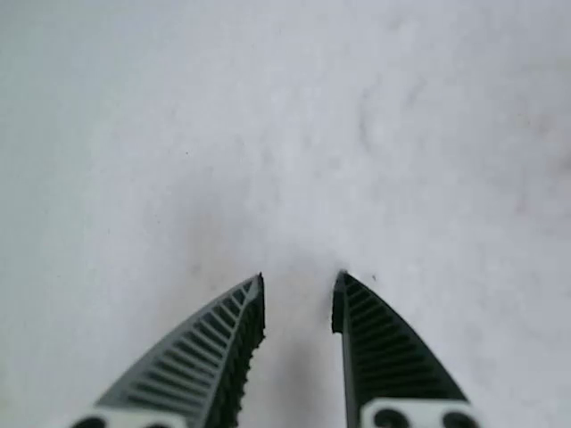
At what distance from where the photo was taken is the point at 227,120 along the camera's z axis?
7.15 inches

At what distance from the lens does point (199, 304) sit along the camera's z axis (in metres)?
0.166

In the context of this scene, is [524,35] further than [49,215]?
No

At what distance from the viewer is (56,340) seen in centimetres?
18.8

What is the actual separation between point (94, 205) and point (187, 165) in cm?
5.3

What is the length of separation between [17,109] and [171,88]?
0.102 m

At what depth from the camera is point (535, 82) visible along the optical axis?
0.144m

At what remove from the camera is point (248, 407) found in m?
0.151

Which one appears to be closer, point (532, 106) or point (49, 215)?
point (532, 106)

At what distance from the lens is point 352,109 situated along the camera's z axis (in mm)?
163

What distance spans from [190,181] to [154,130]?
0.035 meters

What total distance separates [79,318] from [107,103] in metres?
0.106

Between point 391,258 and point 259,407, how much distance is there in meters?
0.073

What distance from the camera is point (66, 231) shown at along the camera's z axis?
20.0cm

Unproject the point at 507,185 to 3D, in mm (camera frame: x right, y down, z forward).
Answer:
(79, -8, 139)

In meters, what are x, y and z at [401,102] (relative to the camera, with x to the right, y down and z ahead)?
(0.048, -0.041, 0.158)

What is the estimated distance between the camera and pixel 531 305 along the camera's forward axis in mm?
129

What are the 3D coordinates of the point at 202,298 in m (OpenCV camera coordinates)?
(-0.030, 0.037, 0.167)

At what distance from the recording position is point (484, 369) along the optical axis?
129mm

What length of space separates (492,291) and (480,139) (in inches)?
2.09
